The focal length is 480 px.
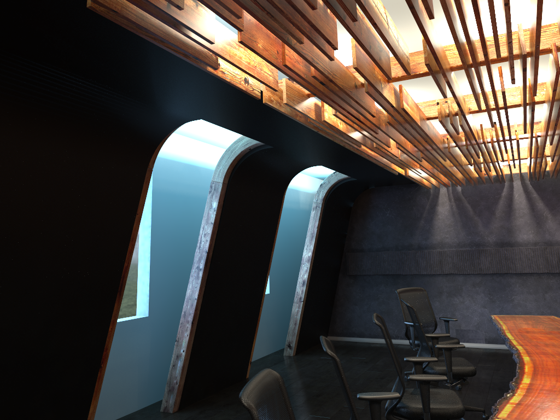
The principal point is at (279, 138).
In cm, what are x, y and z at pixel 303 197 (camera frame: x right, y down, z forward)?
(55, 137, 1103)

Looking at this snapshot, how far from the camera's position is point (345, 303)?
32.5 ft

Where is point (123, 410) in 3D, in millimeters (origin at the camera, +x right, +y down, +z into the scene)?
(-1818, 3160, 5564)

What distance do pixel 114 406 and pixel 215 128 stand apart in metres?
3.63

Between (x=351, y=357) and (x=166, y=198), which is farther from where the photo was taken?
(x=351, y=357)

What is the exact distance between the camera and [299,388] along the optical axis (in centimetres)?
645

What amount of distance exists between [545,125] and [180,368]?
4.88 meters

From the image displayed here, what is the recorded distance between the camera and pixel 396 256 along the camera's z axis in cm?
961

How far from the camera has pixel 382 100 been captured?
3.92 m

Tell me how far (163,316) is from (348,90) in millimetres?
4428

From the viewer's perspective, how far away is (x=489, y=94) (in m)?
4.71

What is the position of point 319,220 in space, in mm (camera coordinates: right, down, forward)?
(716, 1512, 8780)

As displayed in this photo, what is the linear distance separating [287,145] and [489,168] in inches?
132

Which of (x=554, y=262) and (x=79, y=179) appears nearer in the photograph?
(x=79, y=179)

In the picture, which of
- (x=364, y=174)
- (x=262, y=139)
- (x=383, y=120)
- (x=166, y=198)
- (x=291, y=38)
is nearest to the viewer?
(x=291, y=38)

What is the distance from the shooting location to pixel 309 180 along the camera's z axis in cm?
1147

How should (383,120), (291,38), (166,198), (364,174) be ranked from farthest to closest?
(364,174) → (166,198) → (383,120) → (291,38)

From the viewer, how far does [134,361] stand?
5820mm

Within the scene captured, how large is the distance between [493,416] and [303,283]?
6026 mm

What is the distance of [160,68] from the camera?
3.28 metres

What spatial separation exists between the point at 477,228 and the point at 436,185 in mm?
1131

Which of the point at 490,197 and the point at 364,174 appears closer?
the point at 364,174

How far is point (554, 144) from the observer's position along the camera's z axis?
5839mm
